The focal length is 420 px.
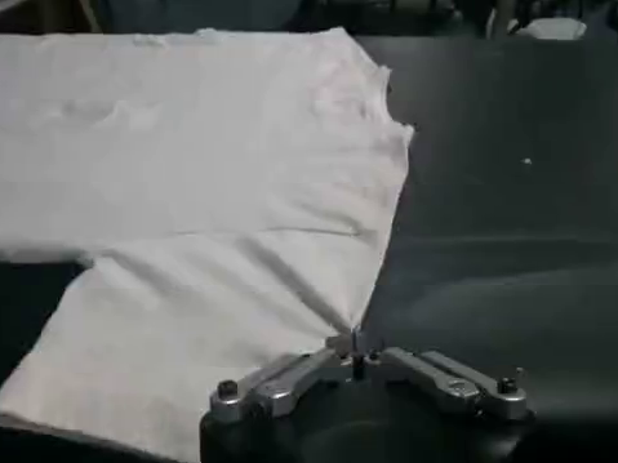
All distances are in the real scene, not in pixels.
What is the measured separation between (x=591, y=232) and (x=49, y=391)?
36.5 cm

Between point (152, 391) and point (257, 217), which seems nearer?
point (152, 391)

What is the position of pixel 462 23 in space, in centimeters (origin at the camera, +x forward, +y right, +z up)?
(344.6, 128.1, 173.0)

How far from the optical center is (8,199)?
346 millimetres

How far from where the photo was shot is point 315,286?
0.264 metres

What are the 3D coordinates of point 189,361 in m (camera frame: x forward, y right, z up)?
(0.234, -0.066, -0.072)

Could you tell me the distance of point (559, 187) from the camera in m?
0.346

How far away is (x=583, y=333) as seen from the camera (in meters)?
0.237

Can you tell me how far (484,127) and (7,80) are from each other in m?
0.557

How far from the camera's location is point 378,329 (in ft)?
0.802

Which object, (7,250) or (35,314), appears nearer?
(35,314)

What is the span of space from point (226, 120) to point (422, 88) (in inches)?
9.20

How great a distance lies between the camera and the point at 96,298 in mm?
266

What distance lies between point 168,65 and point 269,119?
0.680 ft

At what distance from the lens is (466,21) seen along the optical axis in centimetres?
351.0

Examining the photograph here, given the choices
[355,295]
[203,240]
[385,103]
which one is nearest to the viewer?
[355,295]

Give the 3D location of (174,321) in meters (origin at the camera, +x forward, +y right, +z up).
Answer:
(0.253, -0.079, -0.053)

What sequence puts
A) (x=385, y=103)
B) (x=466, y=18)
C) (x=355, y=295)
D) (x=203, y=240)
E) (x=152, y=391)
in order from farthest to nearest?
(x=466, y=18) → (x=385, y=103) → (x=203, y=240) → (x=355, y=295) → (x=152, y=391)

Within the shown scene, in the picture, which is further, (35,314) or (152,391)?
(35,314)

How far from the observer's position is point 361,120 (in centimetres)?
43.1

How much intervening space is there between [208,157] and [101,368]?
21.1 centimetres

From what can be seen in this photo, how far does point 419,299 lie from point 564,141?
26.7 centimetres

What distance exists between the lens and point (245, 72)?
1.741ft
